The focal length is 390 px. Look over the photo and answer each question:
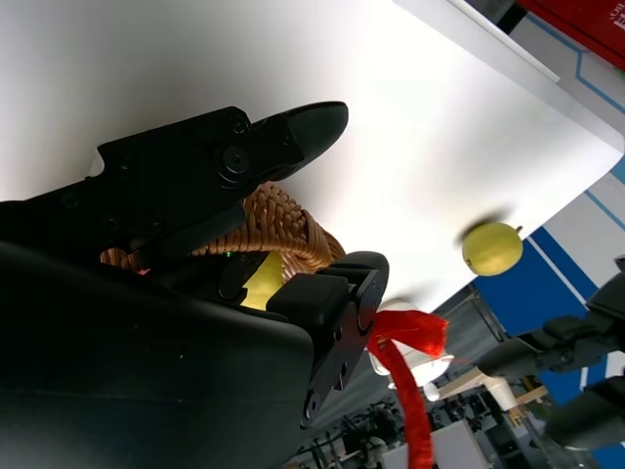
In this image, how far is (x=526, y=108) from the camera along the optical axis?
0.325m

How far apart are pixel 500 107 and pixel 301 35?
0.193m

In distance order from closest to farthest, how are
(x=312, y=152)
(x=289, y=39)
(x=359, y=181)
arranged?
(x=312, y=152)
(x=289, y=39)
(x=359, y=181)

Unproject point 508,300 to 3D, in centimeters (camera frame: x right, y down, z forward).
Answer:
(60.2, 19.7, 119.5)

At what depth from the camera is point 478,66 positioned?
10.37 inches

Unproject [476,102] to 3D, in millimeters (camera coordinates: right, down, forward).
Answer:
(123, -104, 294)

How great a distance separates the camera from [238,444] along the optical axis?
7.4 cm

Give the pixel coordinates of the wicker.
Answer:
(277,230)

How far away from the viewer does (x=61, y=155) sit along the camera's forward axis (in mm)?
201

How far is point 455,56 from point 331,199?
140 mm

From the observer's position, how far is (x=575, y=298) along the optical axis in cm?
102.5

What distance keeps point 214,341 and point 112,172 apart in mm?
37

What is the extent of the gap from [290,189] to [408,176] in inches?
4.48

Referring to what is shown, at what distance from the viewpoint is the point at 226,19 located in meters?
0.178

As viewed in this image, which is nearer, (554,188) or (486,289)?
(554,188)

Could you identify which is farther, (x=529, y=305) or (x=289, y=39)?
(x=529, y=305)

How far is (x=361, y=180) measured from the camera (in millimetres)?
319

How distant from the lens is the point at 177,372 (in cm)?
6.1
